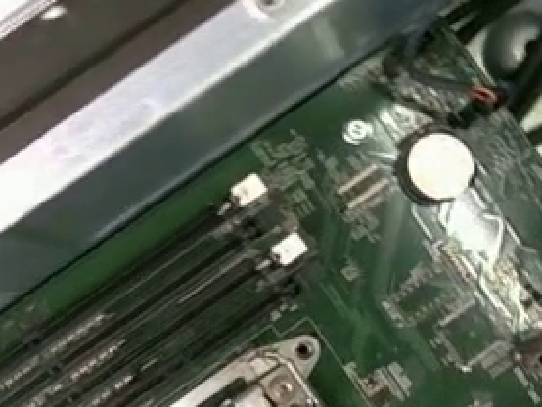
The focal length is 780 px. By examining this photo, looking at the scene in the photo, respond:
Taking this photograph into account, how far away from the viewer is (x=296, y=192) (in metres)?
0.25

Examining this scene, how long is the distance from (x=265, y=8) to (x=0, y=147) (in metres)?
0.04

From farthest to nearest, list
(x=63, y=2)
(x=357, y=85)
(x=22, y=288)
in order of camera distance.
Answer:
(x=357, y=85)
(x=22, y=288)
(x=63, y=2)

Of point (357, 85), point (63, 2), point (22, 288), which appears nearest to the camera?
point (63, 2)

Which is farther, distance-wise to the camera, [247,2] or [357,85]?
[357,85]

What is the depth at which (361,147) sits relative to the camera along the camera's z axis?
0.25 meters

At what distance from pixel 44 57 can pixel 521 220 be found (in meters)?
0.20

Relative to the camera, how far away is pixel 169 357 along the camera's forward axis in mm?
235

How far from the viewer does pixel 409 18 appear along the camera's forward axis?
243 mm

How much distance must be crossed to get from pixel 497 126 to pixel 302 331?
0.09 meters

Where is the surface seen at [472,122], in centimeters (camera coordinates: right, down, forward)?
(6.3, -2.5, 25.2)

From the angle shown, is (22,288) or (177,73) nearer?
(177,73)

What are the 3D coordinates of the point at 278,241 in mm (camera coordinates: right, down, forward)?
(2, 12, 241)

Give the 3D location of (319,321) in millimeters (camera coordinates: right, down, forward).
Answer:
(15, 37, 243)

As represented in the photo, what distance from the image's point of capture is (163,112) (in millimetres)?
91

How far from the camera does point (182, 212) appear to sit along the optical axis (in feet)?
0.79

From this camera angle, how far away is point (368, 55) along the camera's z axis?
0.824 feet

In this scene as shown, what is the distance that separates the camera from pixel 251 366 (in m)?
0.24

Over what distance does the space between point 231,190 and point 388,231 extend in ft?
0.18

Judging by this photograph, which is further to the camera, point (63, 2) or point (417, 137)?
point (417, 137)

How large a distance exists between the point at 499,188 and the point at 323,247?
0.06m

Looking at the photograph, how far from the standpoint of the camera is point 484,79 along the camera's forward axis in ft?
0.84

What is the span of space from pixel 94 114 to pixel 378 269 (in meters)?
0.17
